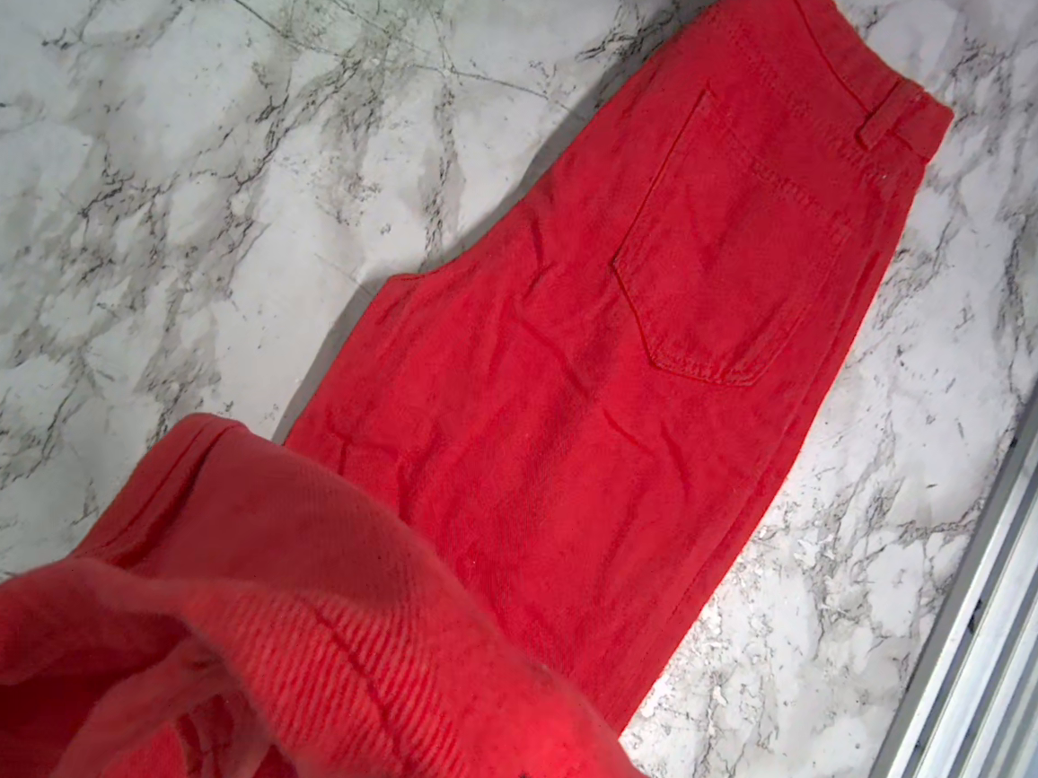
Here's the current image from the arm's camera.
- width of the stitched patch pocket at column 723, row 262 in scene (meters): 0.12
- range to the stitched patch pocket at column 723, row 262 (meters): 0.36
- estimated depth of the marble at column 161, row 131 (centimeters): 34
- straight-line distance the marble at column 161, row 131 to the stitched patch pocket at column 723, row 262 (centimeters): 33
